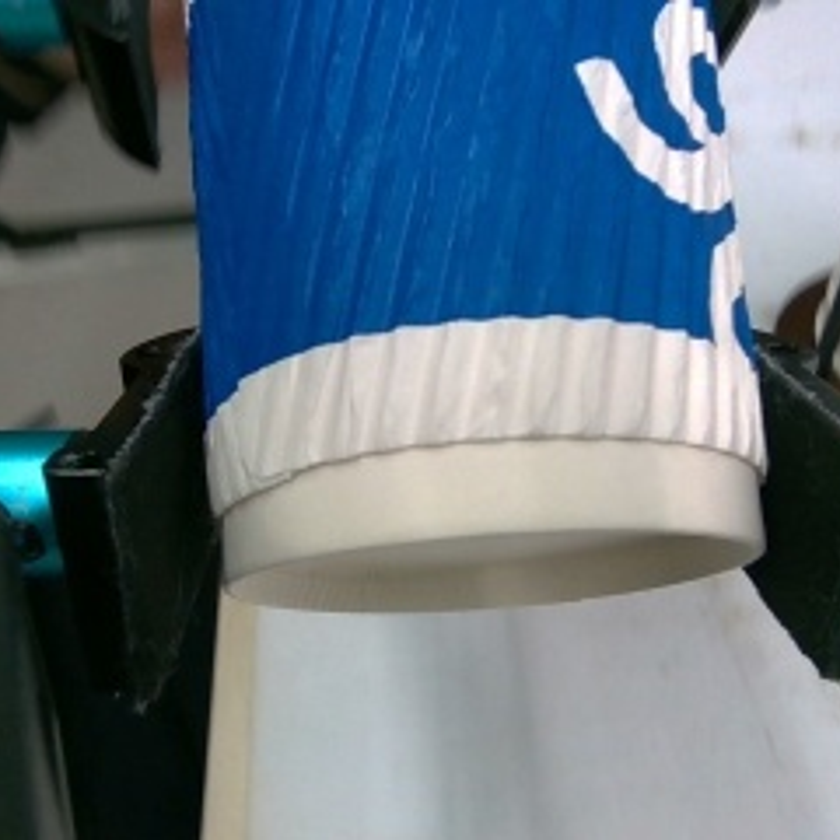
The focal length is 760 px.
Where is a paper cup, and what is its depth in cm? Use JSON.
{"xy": [488, 442], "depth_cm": 7.1}
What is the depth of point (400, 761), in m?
0.207
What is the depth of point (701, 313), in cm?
7.8
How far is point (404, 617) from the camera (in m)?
0.235
